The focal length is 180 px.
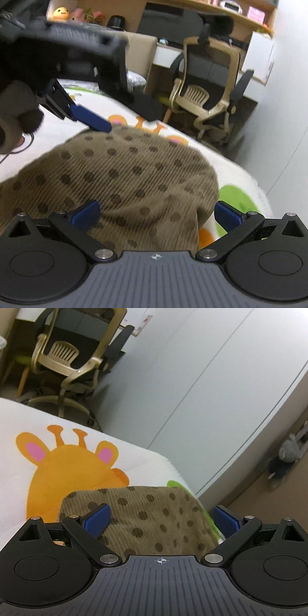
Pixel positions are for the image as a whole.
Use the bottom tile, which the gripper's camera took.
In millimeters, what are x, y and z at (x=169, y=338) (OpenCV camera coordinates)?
(80, -725, 851)

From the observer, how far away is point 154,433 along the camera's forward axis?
89.5cm

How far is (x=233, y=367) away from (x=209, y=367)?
0.389 ft

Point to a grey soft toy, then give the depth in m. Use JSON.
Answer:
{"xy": [283, 462], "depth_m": 0.767}

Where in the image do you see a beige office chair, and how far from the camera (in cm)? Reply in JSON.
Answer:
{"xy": [70, 362], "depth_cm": 72.0}

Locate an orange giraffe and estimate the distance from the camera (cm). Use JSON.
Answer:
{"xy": [75, 469], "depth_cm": 22.6}

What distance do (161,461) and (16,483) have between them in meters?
0.294

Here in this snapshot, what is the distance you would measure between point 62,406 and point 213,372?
921 mm

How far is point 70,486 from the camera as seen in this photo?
0.673 ft

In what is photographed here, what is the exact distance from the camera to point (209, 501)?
34.25 inches

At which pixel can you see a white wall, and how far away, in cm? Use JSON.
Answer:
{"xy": [208, 378], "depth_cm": 68.7}

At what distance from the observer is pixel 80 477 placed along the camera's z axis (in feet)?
0.735

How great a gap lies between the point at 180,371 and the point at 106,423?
68.3 cm

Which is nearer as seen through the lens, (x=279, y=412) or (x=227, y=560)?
(x=227, y=560)

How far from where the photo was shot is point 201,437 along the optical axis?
2.352ft

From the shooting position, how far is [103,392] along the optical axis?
1.308 m

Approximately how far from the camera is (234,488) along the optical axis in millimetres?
997

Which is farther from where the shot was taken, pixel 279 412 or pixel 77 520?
pixel 279 412

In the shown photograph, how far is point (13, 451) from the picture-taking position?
0.589ft

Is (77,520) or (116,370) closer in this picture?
(77,520)

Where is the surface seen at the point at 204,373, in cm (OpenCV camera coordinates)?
(22.2, -39.8, 69.9)
